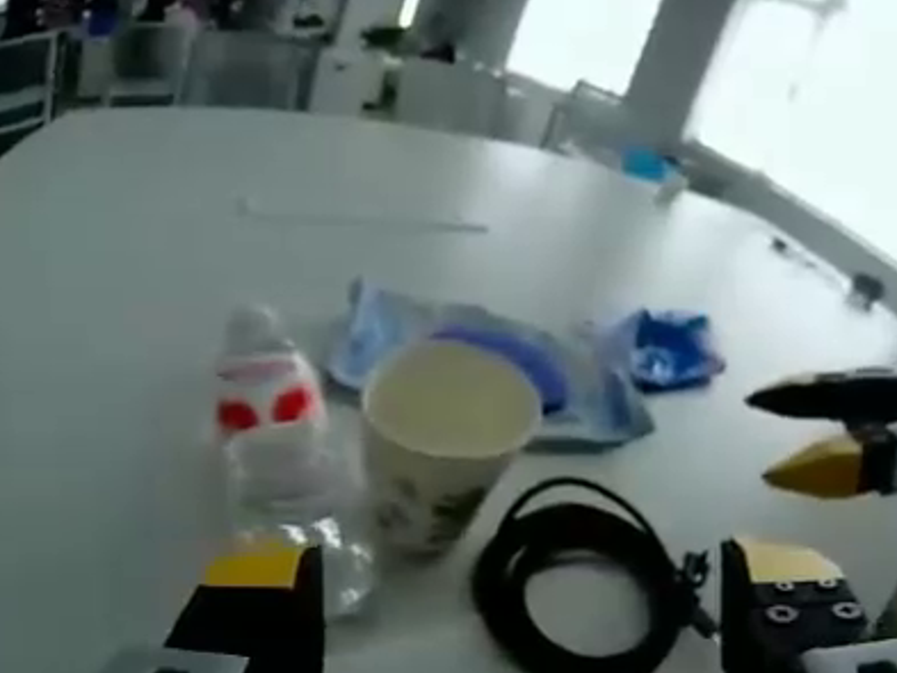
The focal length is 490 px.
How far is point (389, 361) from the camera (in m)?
0.193
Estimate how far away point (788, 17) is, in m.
1.891
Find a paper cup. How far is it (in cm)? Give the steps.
Position in the image: (448, 407)
Opposite edges: (375, 513), (490, 351)
Apparent size = sqrt((490 - 375)^2 + (513 - 351)^2) = 199 px
Real size ≈ 8.8 cm
Depth = focal length * real size / apparent size = 490 * 8.8 / 199 = 21.7 cm
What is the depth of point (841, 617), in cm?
6.5
